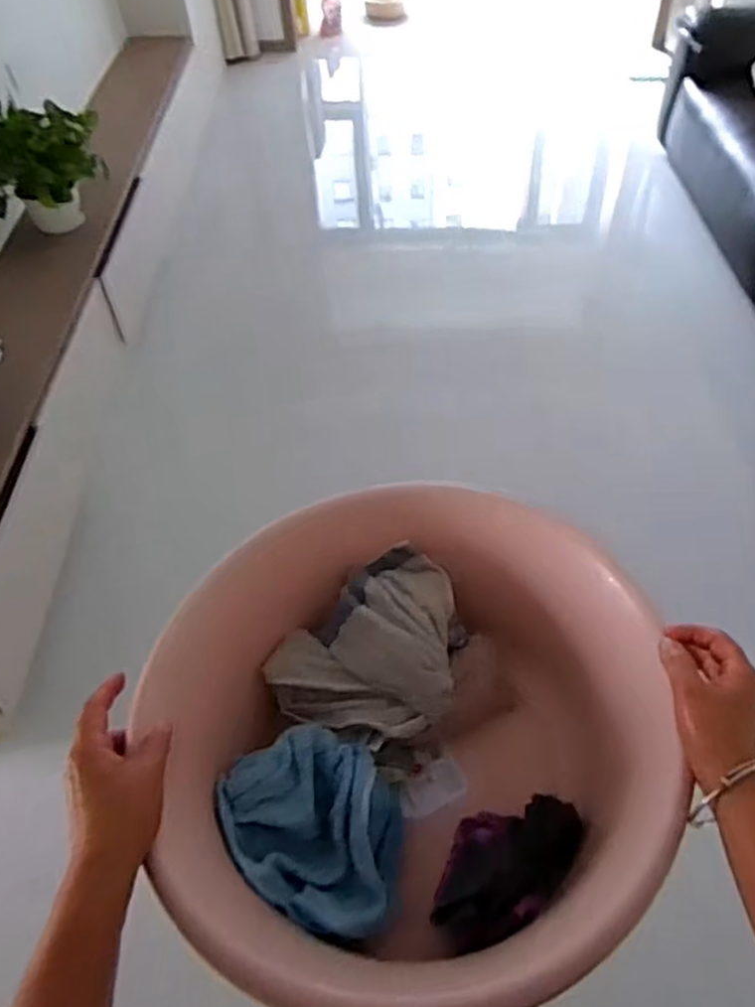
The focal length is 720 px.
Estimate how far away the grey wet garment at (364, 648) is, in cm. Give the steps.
Edge pixels: (404, 545), (404, 748)
True size: about 19.6 cm
Size in pixels = 748 - 545 = 203 px
Depth = focal length * true size / size in pixels = 720 * 19.6 / 203 = 69.5 cm
